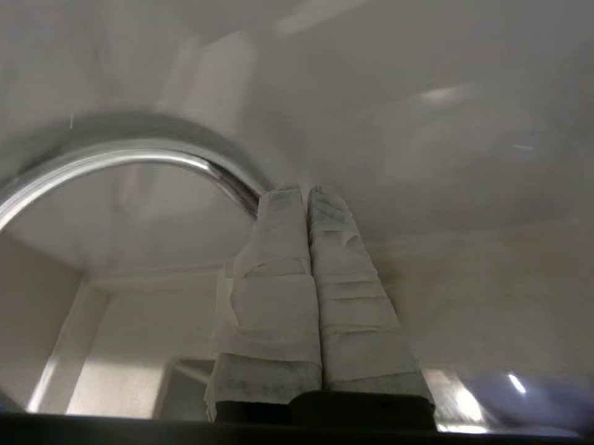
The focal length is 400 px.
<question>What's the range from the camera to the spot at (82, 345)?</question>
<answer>50.3 cm</answer>
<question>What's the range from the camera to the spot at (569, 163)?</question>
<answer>24.1 cm</answer>
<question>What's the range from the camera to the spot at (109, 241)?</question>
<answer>44.9 cm</answer>
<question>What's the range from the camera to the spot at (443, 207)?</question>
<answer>28.8 cm</answer>
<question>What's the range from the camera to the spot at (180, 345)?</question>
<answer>44.9 cm</answer>
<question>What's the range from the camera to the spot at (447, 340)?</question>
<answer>32.9 cm</answer>
